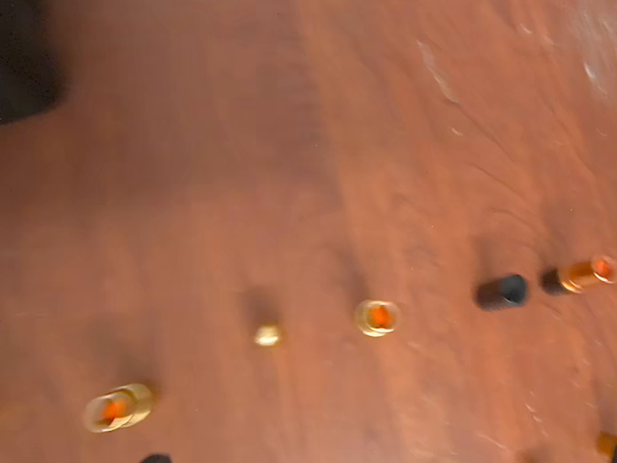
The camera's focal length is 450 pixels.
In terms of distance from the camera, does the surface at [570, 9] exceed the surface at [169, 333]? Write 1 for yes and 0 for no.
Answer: 1
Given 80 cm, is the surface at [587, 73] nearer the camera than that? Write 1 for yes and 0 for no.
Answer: 1
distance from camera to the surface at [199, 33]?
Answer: 35.5 cm
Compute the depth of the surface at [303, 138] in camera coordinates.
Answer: 33.8 cm
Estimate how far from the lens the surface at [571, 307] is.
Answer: 31.4 cm
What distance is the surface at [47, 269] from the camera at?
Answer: 31.9 cm
